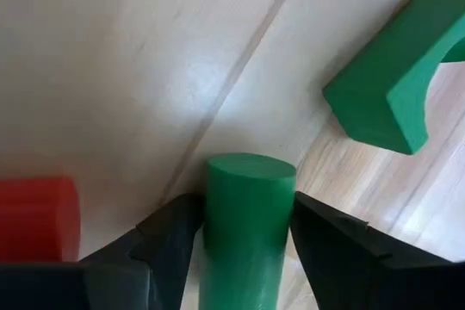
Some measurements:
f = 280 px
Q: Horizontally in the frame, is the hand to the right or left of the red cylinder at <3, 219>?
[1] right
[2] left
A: 1
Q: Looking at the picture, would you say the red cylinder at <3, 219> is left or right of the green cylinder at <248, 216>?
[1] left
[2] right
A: 1
